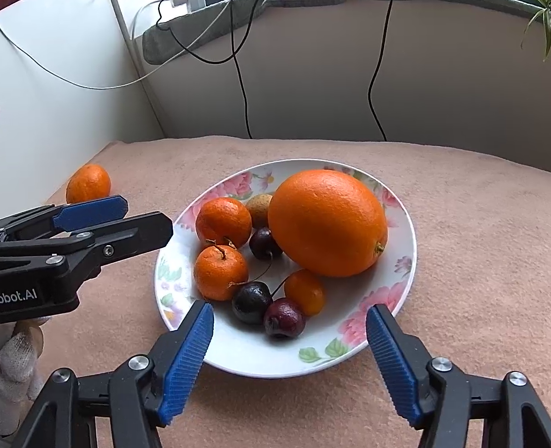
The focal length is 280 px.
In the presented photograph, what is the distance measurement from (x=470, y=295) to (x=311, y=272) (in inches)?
4.34

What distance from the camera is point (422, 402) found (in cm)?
5.7

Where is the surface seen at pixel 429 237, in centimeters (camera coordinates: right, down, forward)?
(11.7, 1.0, 19.3)

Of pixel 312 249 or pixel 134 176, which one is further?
pixel 134 176

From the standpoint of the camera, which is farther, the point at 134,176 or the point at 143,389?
the point at 134,176

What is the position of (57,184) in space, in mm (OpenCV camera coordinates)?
(-407, -77, 409)

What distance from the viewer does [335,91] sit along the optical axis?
0.397 m

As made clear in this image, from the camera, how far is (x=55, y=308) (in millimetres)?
77

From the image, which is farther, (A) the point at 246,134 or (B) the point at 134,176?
(A) the point at 246,134

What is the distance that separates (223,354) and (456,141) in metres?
0.436

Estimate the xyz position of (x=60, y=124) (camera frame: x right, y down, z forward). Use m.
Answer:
(-0.398, -0.187, 0.387)

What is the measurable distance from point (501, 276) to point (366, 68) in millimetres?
333

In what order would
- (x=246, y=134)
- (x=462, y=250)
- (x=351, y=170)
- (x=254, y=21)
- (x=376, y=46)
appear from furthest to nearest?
(x=246, y=134), (x=254, y=21), (x=376, y=46), (x=351, y=170), (x=462, y=250)

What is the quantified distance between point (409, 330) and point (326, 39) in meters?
0.387

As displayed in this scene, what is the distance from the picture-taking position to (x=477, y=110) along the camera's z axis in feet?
1.044

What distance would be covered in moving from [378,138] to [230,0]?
1.118 ft

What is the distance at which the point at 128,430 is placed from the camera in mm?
45

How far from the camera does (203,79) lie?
1.554ft

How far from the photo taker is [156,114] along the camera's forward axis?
0.594 metres

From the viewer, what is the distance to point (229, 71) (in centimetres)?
44.1

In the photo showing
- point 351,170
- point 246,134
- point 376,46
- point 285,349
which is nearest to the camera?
point 285,349

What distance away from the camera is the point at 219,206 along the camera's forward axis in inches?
7.69

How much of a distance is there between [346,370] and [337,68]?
39.3 centimetres
